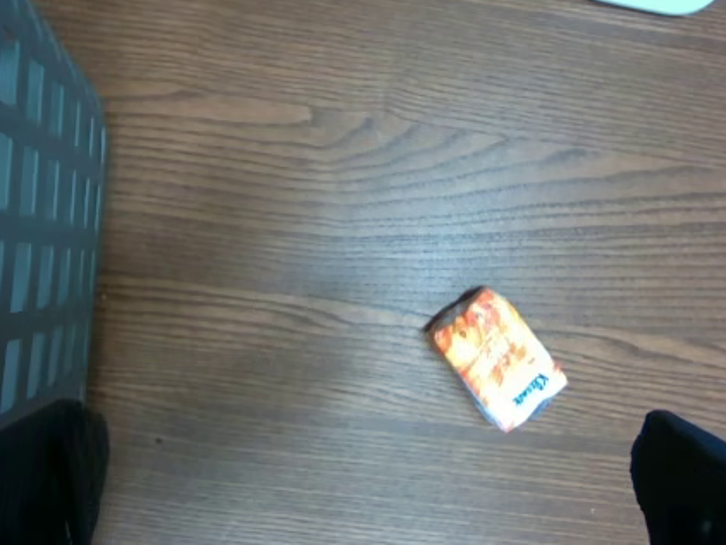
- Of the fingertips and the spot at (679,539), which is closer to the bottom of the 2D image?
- The spot at (679,539) is nearer the bottom of the 2D image than the fingertips.
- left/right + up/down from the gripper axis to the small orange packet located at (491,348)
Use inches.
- Move 3.0 in right and 5.4 in down.
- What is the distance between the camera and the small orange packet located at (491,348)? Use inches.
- Close to 13.3 in.
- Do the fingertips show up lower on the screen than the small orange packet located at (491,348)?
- Yes.
